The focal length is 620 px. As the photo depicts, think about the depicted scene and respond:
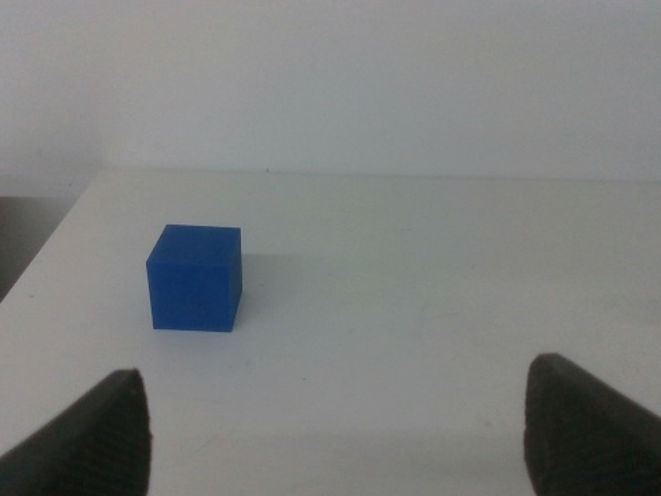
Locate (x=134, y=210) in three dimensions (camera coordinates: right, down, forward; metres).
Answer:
(-0.181, -0.035, 0.574)

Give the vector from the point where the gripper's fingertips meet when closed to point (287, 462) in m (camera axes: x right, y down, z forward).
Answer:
(-0.026, 0.081, 0.201)

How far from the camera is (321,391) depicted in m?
0.37

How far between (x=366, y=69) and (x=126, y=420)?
1.769ft

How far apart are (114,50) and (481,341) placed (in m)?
0.43

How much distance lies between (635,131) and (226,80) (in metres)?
0.41

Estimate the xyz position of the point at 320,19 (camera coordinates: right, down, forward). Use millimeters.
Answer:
(-10, -211, 580)

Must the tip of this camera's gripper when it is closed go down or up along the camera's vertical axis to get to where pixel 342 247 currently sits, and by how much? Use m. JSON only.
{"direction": "up", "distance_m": 0.030}

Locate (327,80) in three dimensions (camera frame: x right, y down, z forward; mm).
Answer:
(-3, -163, 606)

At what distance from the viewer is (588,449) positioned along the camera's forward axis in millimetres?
93

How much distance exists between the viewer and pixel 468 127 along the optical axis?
0.63m

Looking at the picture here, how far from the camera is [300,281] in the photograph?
471 millimetres

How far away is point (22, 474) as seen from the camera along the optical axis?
0.265ft

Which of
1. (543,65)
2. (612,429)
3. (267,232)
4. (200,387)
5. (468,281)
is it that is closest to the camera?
(612,429)

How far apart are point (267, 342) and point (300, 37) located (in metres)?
0.32

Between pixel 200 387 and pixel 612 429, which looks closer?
pixel 612 429

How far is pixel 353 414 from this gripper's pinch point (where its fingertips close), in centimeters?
24.1

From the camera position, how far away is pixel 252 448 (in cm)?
32.8

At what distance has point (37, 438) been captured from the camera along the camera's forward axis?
9.0cm

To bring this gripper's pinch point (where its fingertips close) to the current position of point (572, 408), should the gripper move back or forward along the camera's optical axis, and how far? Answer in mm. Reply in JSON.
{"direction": "back", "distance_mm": 21}

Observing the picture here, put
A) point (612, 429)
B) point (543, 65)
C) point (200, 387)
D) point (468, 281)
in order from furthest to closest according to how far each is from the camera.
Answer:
point (543, 65) → point (468, 281) → point (200, 387) → point (612, 429)

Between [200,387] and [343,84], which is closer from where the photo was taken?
[200,387]

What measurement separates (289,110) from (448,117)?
15.8cm

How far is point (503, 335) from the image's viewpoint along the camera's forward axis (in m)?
0.42

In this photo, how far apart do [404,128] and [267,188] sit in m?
0.15

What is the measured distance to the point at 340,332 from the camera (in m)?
0.42

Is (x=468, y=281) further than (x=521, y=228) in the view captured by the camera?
No
